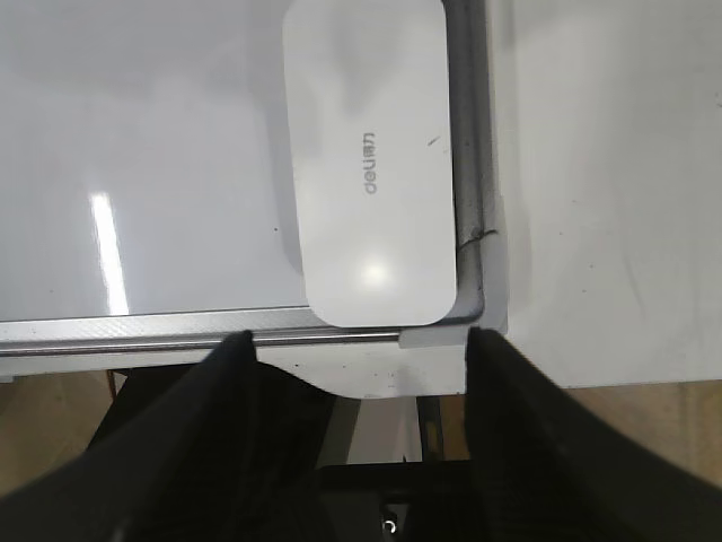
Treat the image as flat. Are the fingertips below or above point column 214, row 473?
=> above
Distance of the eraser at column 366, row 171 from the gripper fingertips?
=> 10.4 centimetres
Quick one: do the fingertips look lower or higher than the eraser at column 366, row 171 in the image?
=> lower
